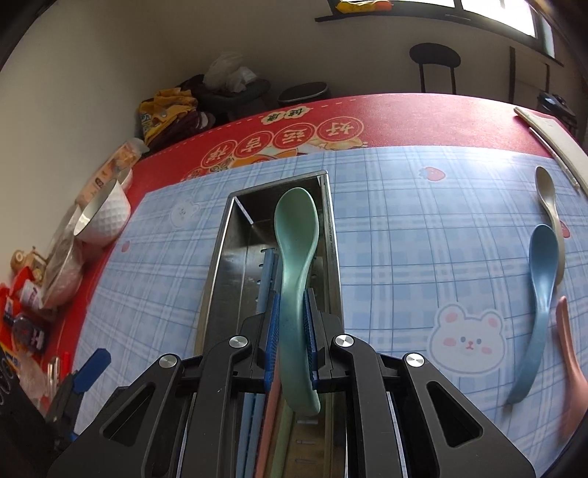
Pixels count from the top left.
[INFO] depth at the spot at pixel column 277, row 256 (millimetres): 199
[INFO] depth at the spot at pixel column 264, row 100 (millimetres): 1016
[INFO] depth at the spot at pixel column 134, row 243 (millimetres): 308
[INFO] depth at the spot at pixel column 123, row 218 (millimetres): 353
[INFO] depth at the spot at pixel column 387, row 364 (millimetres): 71
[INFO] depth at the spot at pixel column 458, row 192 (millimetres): 177
